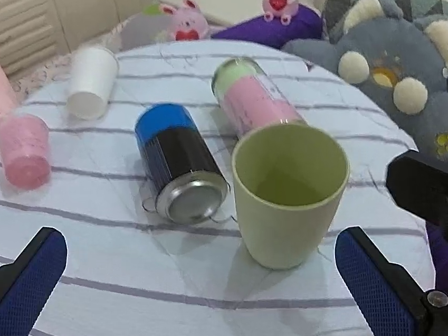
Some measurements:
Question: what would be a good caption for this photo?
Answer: a gripper hovers over a striped tabletop with cups and cans, with plush toys in the background.

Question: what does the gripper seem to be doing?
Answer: reaching for a cup

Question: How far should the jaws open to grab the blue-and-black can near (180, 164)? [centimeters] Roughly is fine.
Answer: In reality, the blue-and-black can near (180, 164) is 6 cm wide.

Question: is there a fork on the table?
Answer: no, there's no fork in view.

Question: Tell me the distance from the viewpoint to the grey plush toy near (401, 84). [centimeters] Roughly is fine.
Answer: The distance between the lens and the grey plush toy near (401, 84) is 69 cm.

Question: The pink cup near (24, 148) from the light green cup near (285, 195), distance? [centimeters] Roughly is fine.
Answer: Between the pink cup near (24, 148) and the light green cup near (285, 195), the distance is 27 cm.

